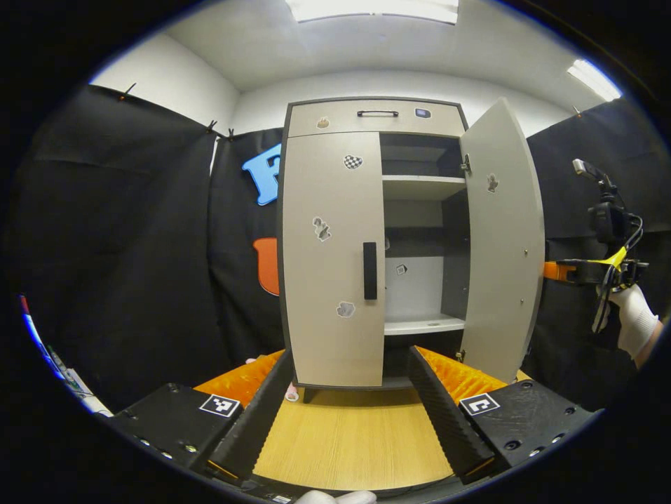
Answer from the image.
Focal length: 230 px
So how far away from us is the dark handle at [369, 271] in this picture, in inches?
~20.0 in
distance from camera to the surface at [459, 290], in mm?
~590 mm
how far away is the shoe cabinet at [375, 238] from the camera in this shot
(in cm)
~52.5 cm
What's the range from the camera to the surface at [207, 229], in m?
~1.046 m
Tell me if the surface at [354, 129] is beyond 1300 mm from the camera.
No
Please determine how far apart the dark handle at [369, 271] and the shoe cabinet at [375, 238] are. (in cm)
~9.1 cm
